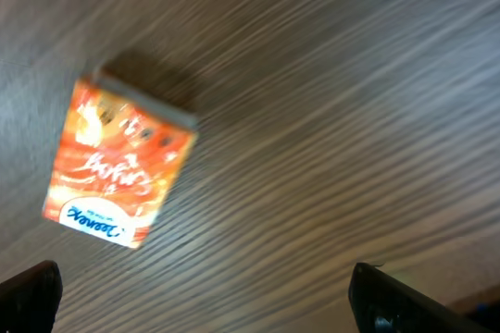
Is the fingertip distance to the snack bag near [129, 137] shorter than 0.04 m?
No.
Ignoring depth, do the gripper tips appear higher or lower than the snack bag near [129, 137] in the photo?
Lower.
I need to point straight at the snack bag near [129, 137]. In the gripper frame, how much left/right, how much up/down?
0.032 m left; 0.030 m up.
